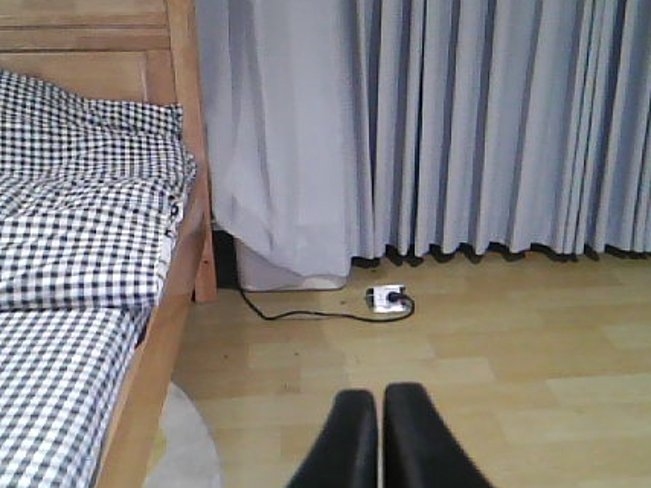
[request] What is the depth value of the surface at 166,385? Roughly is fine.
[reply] 143 centimetres
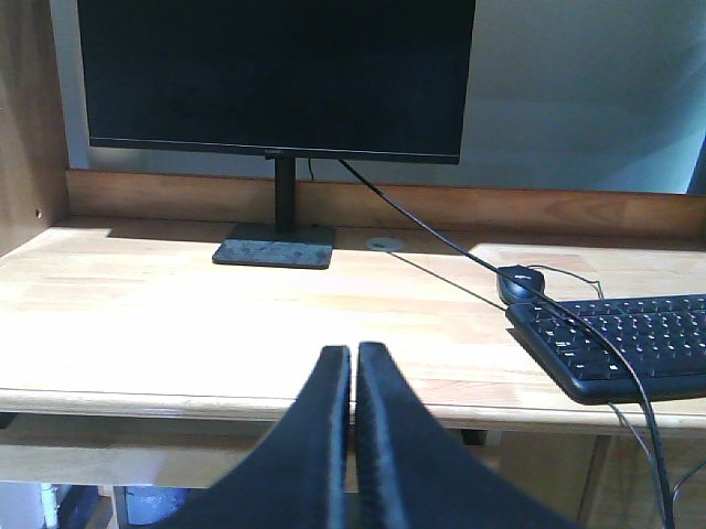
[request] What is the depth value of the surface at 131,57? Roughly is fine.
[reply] 75 centimetres
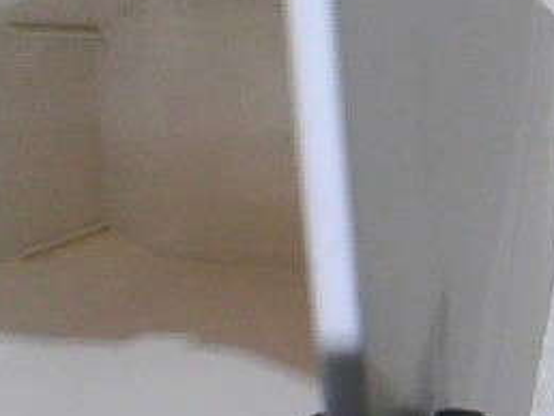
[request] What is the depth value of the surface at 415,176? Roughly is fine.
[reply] 11 centimetres
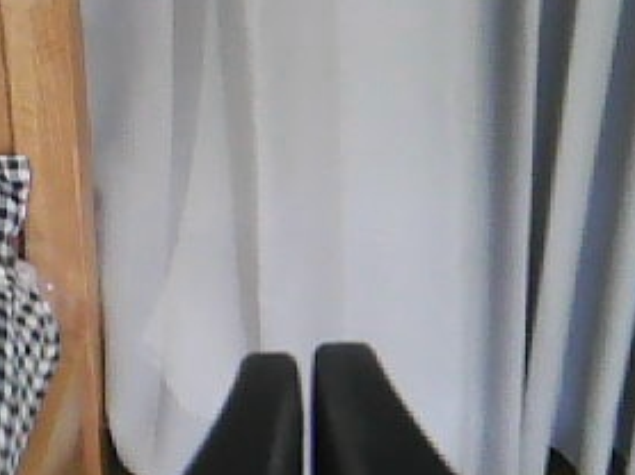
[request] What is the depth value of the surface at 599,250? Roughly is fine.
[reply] 138 centimetres
